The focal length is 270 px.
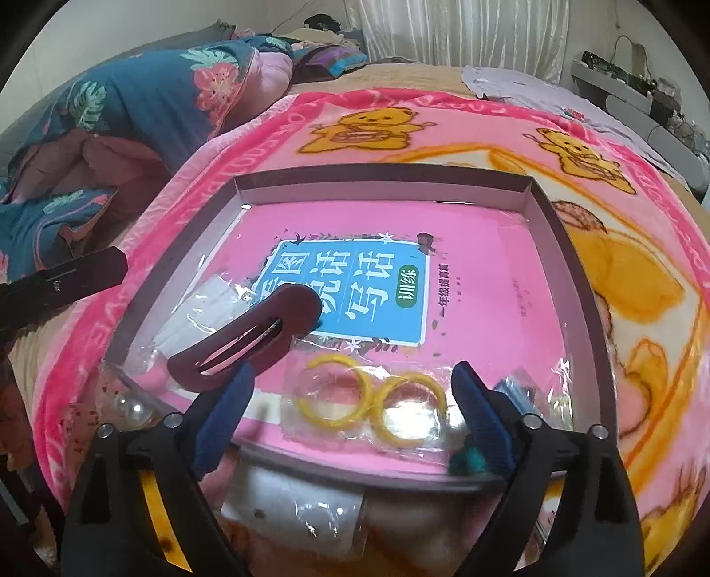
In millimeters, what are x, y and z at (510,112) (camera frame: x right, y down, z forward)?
(312, -354, 382)

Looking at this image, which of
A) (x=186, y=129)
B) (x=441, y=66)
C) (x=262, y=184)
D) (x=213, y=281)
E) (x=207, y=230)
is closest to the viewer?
(x=213, y=281)

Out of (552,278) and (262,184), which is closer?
(552,278)

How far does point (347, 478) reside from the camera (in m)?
0.08

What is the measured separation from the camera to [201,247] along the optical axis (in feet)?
0.74

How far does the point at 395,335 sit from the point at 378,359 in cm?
1.8

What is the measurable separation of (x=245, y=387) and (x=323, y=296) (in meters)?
0.09

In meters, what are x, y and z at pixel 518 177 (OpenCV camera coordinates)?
(0.145, -0.100, 0.190)

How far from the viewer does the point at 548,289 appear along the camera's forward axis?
156mm

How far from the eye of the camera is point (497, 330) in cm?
14.4

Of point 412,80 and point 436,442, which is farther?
point 412,80

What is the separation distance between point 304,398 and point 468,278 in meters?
0.13

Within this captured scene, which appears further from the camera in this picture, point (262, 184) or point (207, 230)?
point (262, 184)

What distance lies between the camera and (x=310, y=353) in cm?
15.4

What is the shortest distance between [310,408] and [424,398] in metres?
0.06

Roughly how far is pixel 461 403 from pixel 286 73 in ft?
3.37

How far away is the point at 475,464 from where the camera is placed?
0.302 ft

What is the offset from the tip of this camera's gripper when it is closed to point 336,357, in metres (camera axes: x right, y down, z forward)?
(-0.010, -0.001, 0.014)

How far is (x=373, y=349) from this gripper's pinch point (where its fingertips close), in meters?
0.02

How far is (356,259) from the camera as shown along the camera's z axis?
19.2 centimetres

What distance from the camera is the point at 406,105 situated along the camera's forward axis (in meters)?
0.43

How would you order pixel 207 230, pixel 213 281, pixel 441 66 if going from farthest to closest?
pixel 441 66
pixel 207 230
pixel 213 281

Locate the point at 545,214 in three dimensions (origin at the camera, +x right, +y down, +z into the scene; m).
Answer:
(0.151, -0.061, 0.167)

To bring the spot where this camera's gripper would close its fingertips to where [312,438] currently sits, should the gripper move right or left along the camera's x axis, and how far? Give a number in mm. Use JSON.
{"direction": "left", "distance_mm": 21}

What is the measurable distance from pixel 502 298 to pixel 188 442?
17.9 centimetres

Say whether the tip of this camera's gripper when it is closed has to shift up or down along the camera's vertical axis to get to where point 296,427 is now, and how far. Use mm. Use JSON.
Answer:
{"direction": "down", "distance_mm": 34}

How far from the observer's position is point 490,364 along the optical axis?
13.3 centimetres
